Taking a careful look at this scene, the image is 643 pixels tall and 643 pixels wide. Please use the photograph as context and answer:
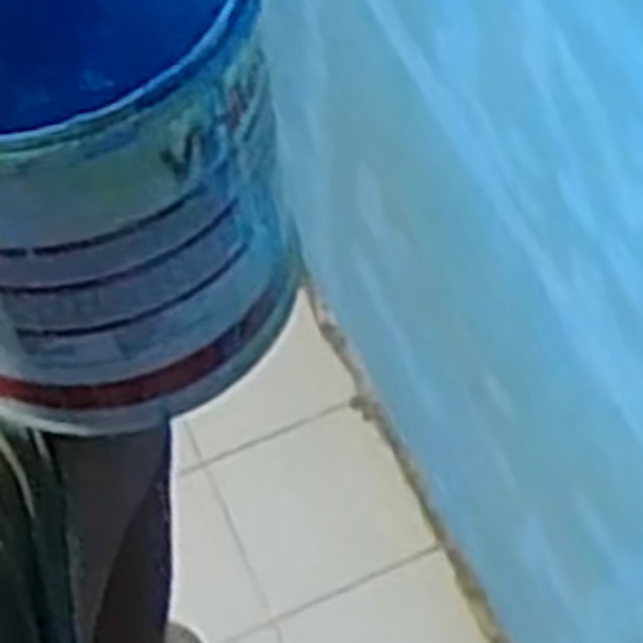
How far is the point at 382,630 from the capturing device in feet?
8.18

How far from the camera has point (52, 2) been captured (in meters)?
0.66

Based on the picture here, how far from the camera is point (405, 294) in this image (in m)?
2.50

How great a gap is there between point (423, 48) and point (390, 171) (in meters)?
0.84

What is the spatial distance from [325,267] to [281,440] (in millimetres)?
362

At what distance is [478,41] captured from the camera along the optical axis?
142.7cm

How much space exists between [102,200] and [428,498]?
7.050 ft

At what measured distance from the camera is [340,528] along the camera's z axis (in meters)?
2.61

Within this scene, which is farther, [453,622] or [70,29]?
[453,622]

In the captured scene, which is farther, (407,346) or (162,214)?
(407,346)

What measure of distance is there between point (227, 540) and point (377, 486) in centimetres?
29.3

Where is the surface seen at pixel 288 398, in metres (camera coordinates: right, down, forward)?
(-0.062, 0.147, 2.740)

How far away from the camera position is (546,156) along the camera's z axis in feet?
4.50

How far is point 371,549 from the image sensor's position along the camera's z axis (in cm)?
257.7

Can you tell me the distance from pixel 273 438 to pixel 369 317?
0.32 meters

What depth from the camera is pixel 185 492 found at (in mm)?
2633

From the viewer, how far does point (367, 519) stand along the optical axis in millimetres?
2612

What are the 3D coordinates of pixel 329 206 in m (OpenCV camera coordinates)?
(0.014, -0.201, 2.477)

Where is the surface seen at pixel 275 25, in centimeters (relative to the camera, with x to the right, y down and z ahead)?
(-7.2, -46.6, 224.9)

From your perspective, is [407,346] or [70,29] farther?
[407,346]

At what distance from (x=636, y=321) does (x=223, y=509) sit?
141.6 centimetres

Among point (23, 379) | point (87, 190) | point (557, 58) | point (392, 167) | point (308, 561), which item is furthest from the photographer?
point (308, 561)

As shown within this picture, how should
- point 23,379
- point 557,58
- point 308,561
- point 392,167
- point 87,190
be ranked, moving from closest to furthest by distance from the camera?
point 87,190, point 23,379, point 557,58, point 392,167, point 308,561
